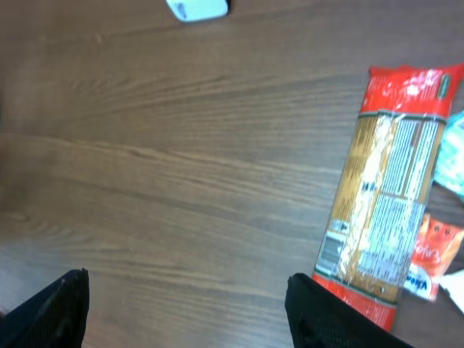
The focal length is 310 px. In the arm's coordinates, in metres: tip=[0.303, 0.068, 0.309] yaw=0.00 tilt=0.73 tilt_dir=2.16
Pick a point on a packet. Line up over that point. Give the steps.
Packet: at (441, 236)
Spot straight below the gripper: (306, 241)
Gap right in the image ≈ 0.123 m
Gap up in the image ≈ 0.010 m
Image right, in the arm's axes = (cos(yaw), sin(yaw)) = (cos(0.00), sin(0.00)) = (1.000, 0.000)
Image up, in the arm's axes = (-sin(yaw), cos(yaw)) = (0.000, 1.000)
Move = gap right * image right + gap up * image up = 0.123 * (1.000, 0.000) + 0.010 * (0.000, 1.000) = (0.123, 0.010) m
Goal = tip + move = (0.303, 0.068) + (0.123, 0.010) = (0.426, 0.078) m
Distance to move = sqrt(0.123^2 + 0.010^2) = 0.123 m
Lined up before the move (within 0.02 m)? 0.123 >= 0.02, so no
